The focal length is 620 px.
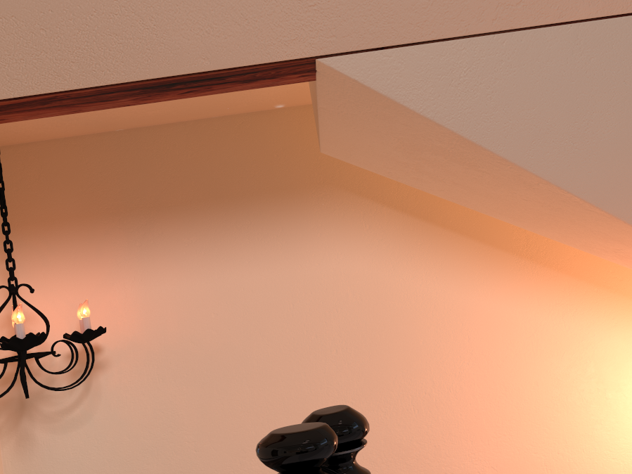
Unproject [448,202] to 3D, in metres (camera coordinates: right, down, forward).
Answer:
(0.56, -0.15, 2.65)

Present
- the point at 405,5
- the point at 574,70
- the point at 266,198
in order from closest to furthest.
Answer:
the point at 405,5 < the point at 574,70 < the point at 266,198

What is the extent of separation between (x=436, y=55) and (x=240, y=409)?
1.74 metres

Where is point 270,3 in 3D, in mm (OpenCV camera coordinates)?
(-89, -453, 1243)

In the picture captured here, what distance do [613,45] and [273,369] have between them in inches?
68.9

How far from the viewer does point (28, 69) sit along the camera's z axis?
50.9 inches

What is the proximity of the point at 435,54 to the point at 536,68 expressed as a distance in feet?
0.75

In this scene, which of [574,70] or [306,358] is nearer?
[574,70]

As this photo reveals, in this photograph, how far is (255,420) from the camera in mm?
2560

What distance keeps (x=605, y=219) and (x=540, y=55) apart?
51 cm

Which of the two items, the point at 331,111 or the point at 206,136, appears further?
the point at 206,136

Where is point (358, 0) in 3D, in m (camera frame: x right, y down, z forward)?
(0.08, -0.47, 1.26)

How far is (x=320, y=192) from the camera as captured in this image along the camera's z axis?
2667 millimetres

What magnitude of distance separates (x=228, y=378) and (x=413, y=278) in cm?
88

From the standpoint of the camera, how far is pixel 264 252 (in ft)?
8.65

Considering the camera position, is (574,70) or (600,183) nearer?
(574,70)

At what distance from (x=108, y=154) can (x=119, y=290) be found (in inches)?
23.3

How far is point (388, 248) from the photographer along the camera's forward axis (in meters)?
2.62

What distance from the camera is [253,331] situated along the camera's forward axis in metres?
2.60

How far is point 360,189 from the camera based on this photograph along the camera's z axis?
267 centimetres

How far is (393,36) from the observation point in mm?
1328

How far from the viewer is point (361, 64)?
4.46ft

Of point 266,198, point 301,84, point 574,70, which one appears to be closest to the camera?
point 574,70
